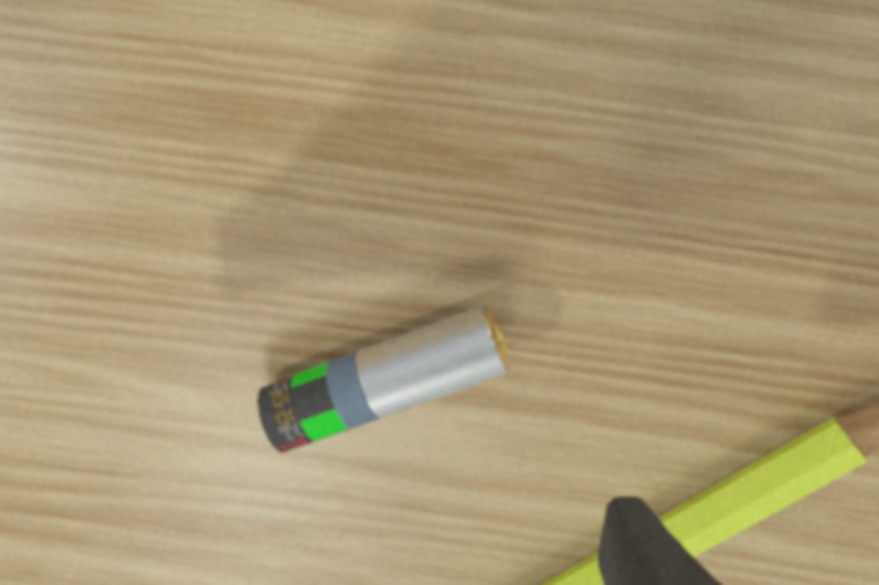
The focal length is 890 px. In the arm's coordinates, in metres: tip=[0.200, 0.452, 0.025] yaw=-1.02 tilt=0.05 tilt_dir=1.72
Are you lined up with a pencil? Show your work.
Pencil: at (689, 526)
Going straight down, the gripper lands at: (296, 349)
Gap right in the image ~ 0.086 m
Gap up in the image ~ -0.036 m
Image right, in the arm's axes = (cos(yaw), sin(yaw)) = (cos(-1.02), sin(-1.02)) = (0.523, -0.852)
Image up, in the arm's axes = (-sin(yaw), cos(yaw)) = (0.852, 0.523)
Move = gap right * image right + gap up * image up = 0.086 * (0.523, -0.852) + (-0.036) * (0.852, 0.523) = (0.014, -0.092) m
Goal = tip + move = (0.200, 0.452) + (0.014, -0.092) = (0.214, 0.360) m
Length of the move = sqrt(0.014**2 + (-0.092)**2) = 0.093 m
Lined up (within 0.02 m)? 0.093 >= 0.02, so no
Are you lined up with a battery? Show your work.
Battery: at (383, 379)
Going straight down, the gripper lands at: (296, 349)
Gap right in the image ~ 0.019 m
Gap up in the image ~ 0.002 m
Image right, in the arm's axes = (cos(yaw), sin(yaw)) = (cos(-1.02), sin(-1.02)) = (0.523, -0.852)
Image up, in the arm's axes = (-sin(yaw), cos(yaw)) = (0.852, 0.523)
Move = gap right * image right + gap up * image up = 0.019 * (0.523, -0.852) + 0.002 * (0.852, 0.523) = (0.012, -0.015) m
Goal = tip + move = (0.200, 0.452) + (0.012, -0.015) = (0.212, 0.437) m
Length of the move = sqrt(0.012**2 + (-0.015)**2) = 0.019 m
Lined up (within 0.02 m)? 0.019 < 0.02, so yes
